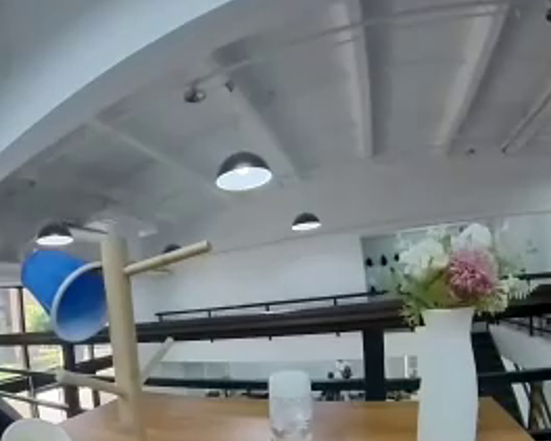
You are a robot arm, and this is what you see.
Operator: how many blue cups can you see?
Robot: one
Operator: Work out which of point (176, 49) and the tree seen at (122, 337) is closer to the camera.
Robot: the tree seen at (122, 337)
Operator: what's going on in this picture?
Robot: a blue cup hangs on a wooden rack on a table with a clear glass and a white vase of flowers, in a big room with hanging lamps and railings.
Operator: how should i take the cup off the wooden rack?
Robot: hold it firmly and slide it off the peg
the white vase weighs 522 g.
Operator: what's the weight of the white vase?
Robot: 522 g
